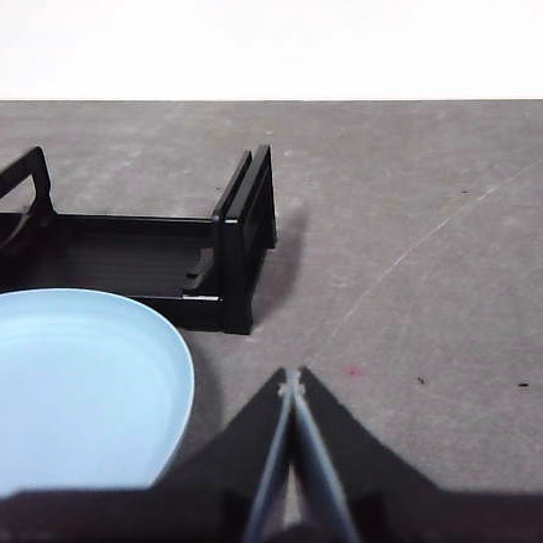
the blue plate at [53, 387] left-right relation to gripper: left
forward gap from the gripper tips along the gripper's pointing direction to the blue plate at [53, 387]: 14.9 centimeters
